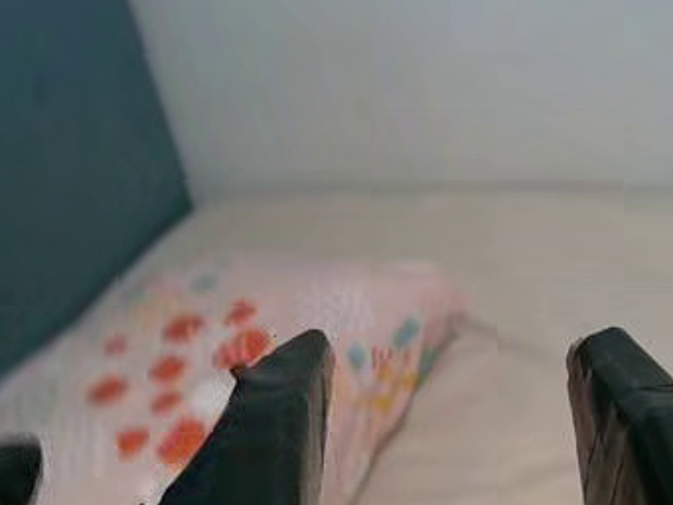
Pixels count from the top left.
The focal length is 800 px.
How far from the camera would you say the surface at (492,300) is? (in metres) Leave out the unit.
0.832

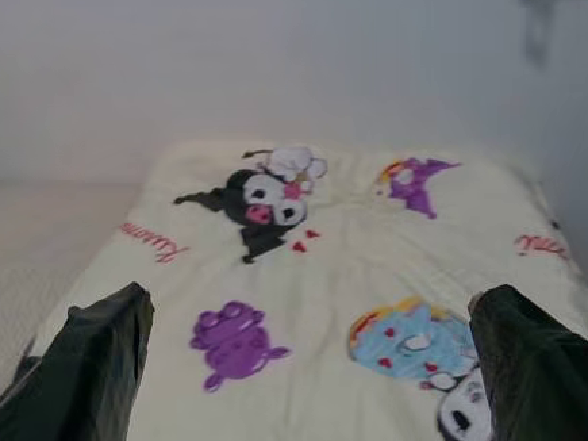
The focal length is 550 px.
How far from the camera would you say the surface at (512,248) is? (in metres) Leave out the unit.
0.705

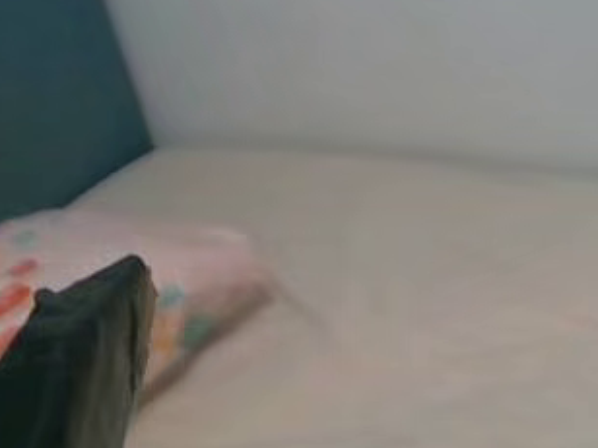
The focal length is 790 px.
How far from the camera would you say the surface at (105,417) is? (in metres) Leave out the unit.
0.089

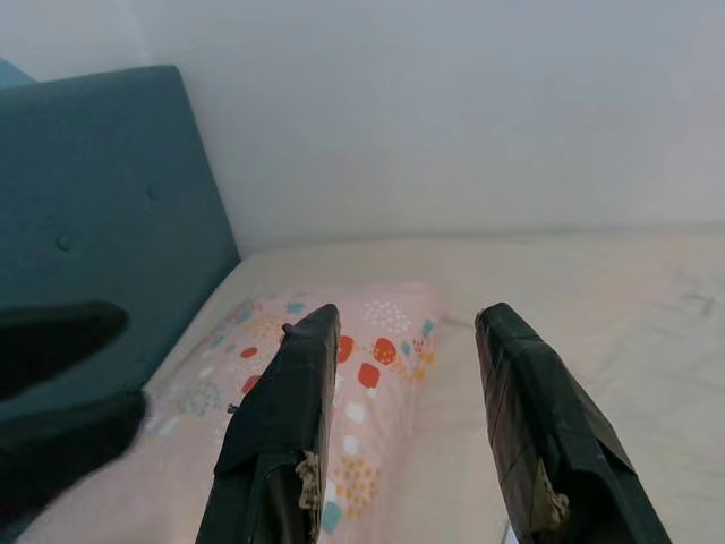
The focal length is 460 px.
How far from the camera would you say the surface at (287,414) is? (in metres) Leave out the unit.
0.068

